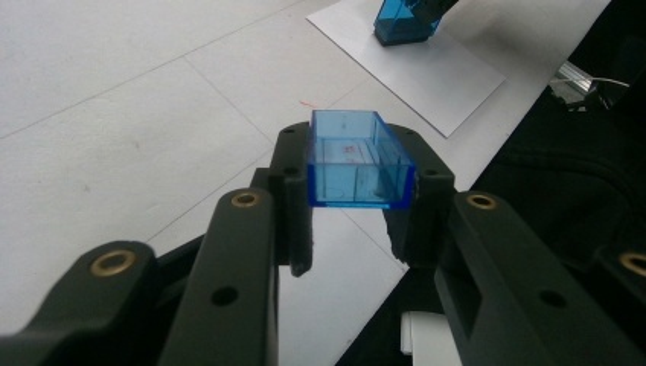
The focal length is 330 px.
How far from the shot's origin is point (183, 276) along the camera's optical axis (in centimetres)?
7.4

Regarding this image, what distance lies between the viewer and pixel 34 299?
0.143 m

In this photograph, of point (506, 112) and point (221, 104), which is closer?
point (221, 104)

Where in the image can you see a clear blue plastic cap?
(358, 160)

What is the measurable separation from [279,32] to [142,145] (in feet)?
0.441

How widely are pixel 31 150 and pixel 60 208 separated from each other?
0.038 meters

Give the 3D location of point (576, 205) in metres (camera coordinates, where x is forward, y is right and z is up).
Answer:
(0.245, 0.189, -0.016)

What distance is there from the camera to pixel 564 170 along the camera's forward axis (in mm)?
254

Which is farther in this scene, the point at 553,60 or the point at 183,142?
the point at 553,60

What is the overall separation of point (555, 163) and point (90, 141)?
317mm

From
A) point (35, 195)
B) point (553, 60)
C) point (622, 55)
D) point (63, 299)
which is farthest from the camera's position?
point (622, 55)

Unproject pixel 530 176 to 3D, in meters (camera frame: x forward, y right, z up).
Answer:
(0.253, 0.160, 0.006)

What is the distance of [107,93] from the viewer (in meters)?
0.196

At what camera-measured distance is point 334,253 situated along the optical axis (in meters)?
0.184

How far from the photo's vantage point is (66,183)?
0.550ft

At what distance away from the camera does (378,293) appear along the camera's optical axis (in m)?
0.180

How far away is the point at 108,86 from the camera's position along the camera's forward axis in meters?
0.199

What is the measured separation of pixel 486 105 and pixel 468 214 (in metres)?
0.230
